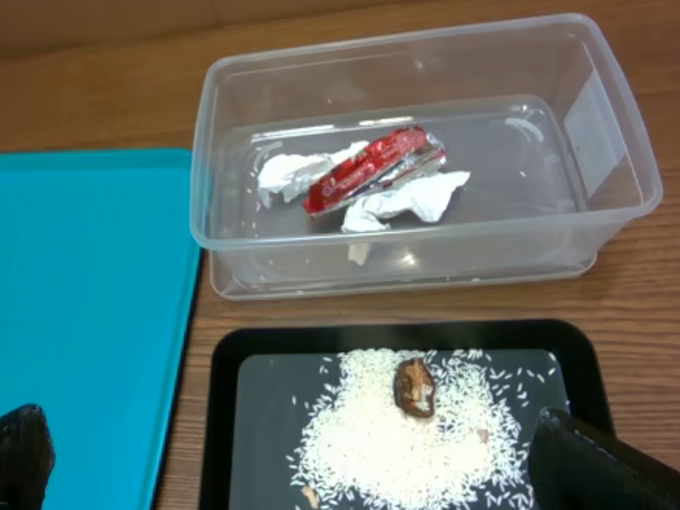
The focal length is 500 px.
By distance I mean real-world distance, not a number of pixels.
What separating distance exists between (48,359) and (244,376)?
181mm

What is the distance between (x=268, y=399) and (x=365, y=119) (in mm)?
282

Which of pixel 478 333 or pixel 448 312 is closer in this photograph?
pixel 478 333

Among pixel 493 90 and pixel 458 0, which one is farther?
pixel 458 0

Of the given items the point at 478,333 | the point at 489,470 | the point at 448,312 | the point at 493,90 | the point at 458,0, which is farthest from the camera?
the point at 458,0

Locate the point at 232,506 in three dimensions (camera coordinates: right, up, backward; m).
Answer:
(-0.079, -0.184, -0.361)

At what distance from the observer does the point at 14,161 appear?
1.690 feet

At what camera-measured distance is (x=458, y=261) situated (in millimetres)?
402

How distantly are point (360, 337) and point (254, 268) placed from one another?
0.100 metres

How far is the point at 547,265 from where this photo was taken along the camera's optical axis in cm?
42.2

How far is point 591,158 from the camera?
0.416 metres

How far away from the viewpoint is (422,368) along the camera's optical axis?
1.260ft

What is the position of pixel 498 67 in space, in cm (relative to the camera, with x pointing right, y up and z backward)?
(13.6, 16.3, -44.9)

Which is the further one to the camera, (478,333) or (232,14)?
(232,14)

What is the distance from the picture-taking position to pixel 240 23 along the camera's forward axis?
0.598 meters

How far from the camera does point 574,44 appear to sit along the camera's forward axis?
1.374 ft

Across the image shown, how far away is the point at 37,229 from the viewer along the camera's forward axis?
0.483 metres

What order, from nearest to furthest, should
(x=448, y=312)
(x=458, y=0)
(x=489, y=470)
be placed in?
(x=489, y=470) < (x=448, y=312) < (x=458, y=0)

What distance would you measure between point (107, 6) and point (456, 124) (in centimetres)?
42.7

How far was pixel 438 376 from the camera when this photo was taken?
39.3cm

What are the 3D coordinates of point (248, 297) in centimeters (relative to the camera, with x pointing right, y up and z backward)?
(-8.0, -3.7, -42.6)

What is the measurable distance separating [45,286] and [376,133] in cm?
35.2

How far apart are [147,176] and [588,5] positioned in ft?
1.652
